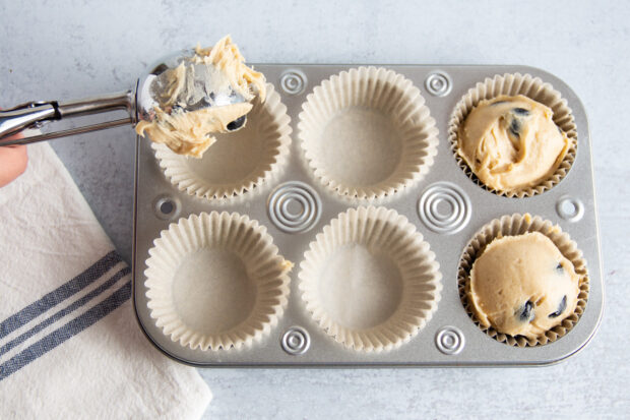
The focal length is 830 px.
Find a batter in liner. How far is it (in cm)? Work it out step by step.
Pixel: (522, 285)
Opposite edges: (469, 287), (578, 284)
Span in the image = sqrt((578 - 469)^2 + (287 - 284)^2) = 109 px
Actual span: about 6.0 cm
Distance from the camera = focal length * actual span / span in the image = 830 * 6.0 / 109 = 45.7 cm
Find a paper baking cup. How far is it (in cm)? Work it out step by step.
Pixel: (215, 281)
Opposite edges: (145, 281), (288, 282)
Span in the image = sqrt((288 - 145)^2 + (282 - 281)^2) = 143 px
Actual span: about 8.1 cm
Distance from the camera = focal length * actual span / span in the image = 830 * 8.1 / 143 = 47.0 cm
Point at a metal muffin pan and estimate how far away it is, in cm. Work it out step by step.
Pixel: (410, 202)
Opposite edges: (133, 251), (596, 223)
Span in the image = sqrt((596 - 133)^2 + (251 - 223)^2) = 464 px
Actual span: about 26.2 cm
Distance from the camera = focal length * actual span / span in the image = 830 * 26.2 / 464 = 46.9 cm
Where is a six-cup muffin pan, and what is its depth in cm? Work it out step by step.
Pixel: (340, 227)
Opposite edges: (133, 255), (592, 194)
Span in the image = sqrt((592 - 133)^2 + (255 - 194)^2) = 463 px
Actual span: about 26.4 cm
Distance from the camera = focal length * actual span / span in the image = 830 * 26.4 / 463 = 47.3 cm
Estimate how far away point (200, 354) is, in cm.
45.2
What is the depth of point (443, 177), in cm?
47.3
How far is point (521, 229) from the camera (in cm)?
47.1
